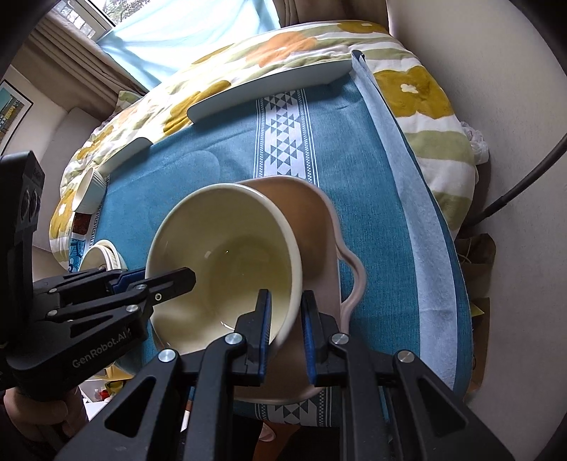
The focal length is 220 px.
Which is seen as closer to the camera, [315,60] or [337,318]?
[337,318]

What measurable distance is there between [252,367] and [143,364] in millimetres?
251

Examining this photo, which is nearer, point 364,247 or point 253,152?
point 364,247

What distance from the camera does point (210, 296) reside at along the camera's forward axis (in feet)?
0.53

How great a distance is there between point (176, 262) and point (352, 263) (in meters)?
0.12

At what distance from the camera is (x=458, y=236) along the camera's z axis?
45.4cm

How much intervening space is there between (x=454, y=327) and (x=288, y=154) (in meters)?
0.22

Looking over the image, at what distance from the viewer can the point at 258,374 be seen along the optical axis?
2.52 inches

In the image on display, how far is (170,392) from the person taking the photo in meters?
0.05

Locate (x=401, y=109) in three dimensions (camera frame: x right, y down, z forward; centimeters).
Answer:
(27.3, -30.7, 38.1)

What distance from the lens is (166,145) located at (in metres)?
0.31

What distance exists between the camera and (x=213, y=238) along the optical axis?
0.16 metres

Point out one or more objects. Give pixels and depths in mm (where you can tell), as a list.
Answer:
- small ribbed white bowl [90,191]
- floral quilt [417,81]: 379 mm

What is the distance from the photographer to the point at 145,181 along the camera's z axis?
1.001 feet

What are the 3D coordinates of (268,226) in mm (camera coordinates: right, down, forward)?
(-9, -9, 129)

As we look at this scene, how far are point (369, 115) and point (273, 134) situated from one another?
11.7 centimetres

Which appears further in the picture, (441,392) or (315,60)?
(315,60)

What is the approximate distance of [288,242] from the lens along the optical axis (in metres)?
0.10
